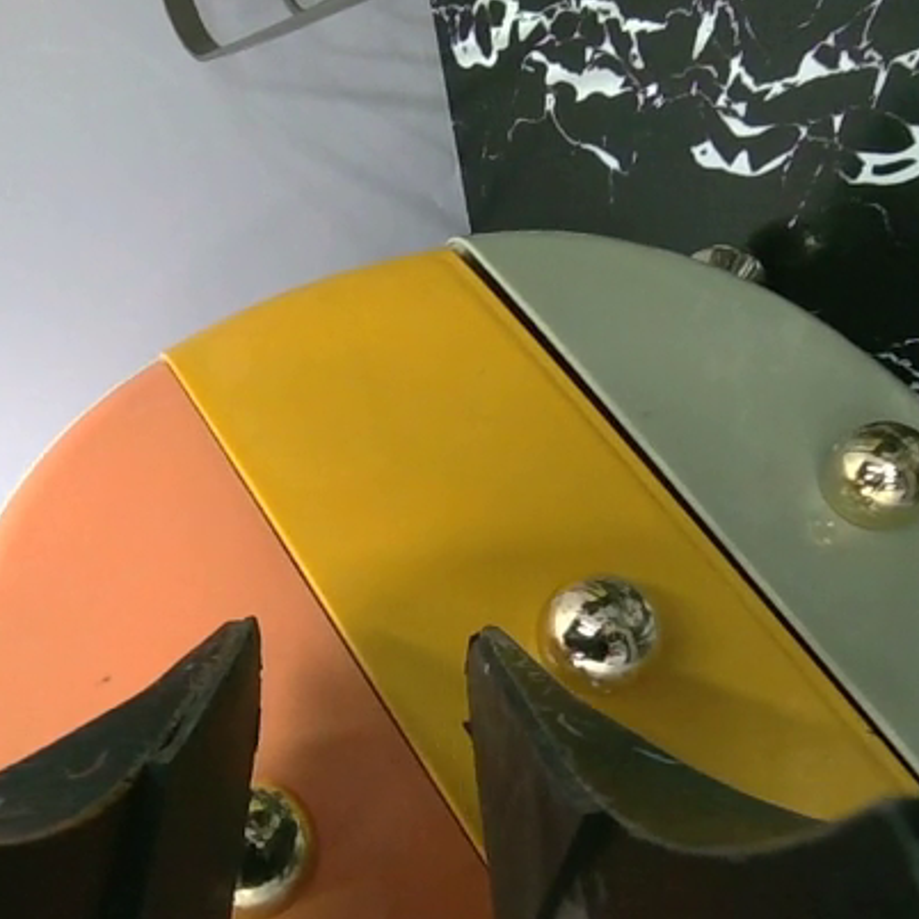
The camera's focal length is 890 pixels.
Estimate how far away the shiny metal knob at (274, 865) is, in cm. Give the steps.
Real span ~ 1.8 cm
Edge pixels: (268, 910), (286, 793)
Span in pixels = sqrt((286 - 268)**2 + (910 - 793)**2) = 118 px
Depth = focal length * real span / span in pixels = 890 * 1.8 / 118 = 13.6 cm
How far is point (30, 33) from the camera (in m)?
0.28
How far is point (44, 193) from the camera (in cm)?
30.0
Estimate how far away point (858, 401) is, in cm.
20.2
